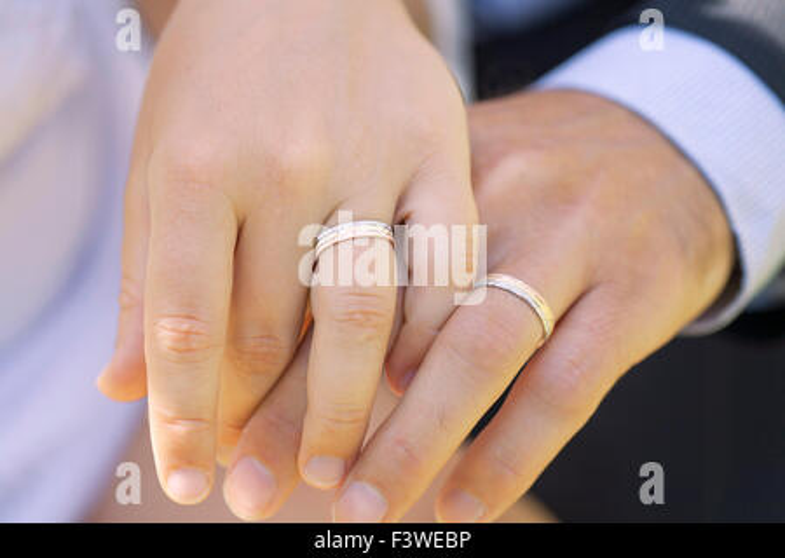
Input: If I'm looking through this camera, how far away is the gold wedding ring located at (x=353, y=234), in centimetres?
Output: About 30.9 centimetres
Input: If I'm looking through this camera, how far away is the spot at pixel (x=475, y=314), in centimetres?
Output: About 32.0 centimetres
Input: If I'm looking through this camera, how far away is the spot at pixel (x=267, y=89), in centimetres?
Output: About 31.8 centimetres
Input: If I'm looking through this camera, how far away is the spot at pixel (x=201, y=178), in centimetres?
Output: About 30.6 centimetres
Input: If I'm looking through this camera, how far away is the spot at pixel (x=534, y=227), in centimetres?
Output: About 35.0 centimetres
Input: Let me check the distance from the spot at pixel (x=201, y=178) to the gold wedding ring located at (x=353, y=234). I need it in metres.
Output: About 0.040 metres
